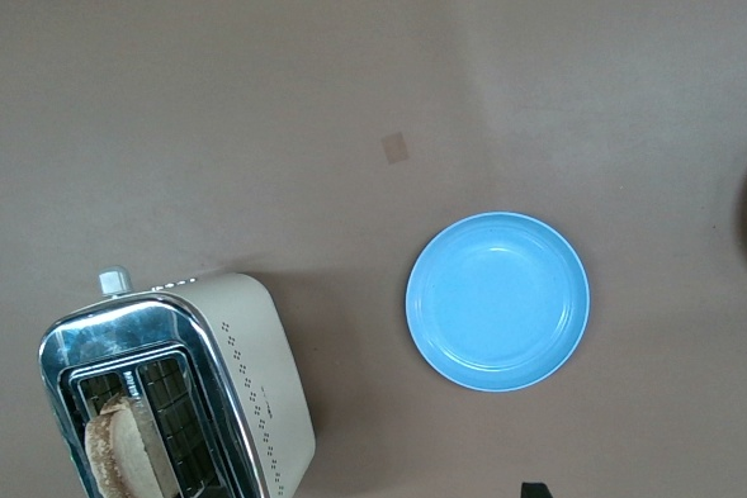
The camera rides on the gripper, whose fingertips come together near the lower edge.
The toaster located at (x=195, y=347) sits 28.1 cm from the gripper's fingertips.
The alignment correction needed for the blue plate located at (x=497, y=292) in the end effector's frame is 10.8 cm to the right and 4.7 cm up.
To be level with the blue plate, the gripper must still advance 39.2 cm.
